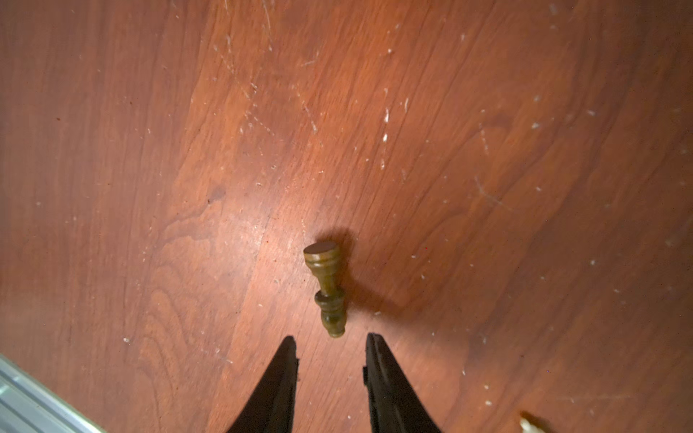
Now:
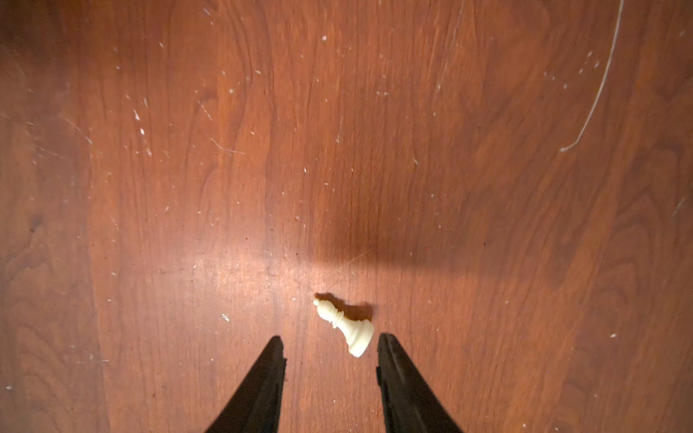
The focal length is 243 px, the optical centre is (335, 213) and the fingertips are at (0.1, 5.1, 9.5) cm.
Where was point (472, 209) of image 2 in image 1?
out of view
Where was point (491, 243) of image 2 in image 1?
out of view
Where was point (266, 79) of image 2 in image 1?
[598, 126]
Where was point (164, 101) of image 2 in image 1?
[431, 109]
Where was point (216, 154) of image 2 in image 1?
[471, 196]
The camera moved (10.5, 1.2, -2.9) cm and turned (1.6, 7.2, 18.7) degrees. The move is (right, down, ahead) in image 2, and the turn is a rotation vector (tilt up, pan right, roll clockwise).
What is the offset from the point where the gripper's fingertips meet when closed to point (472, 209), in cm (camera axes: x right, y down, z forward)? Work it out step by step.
Match in image 1: out of view, so can't triangulate
Depth by eye ≈ 13.5 cm
Right of the camera = (x − centre x) × depth / focal length = (472 − 335) × 13.5 / 243 = 7.6 cm
Down from the camera = (y − centre y) × depth / focal length = (209 − 213) × 13.5 / 243 = -0.2 cm
Offset = (right, down, depth) − fingertips = (7.6, -0.2, 13.5) − (0.1, 5.1, 9.5) = (7.5, -5.3, 4.0) cm
Between the fingers? no
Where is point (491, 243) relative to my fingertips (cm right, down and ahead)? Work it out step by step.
Match in image 1: out of view, so can't triangulate
Depth by eye ≈ 13.9 cm
Right of the camera = (x − centre x) × depth / focal length = (491 − 335) × 13.9 / 243 = 8.9 cm
Down from the camera = (y − centre y) × depth / focal length = (243 − 213) × 13.9 / 243 = 1.7 cm
Offset = (right, down, depth) − fingertips = (8.9, 1.7, 13.9) − (0.1, 5.1, 9.5) = (8.8, -3.4, 4.4) cm
Between the fingers? no
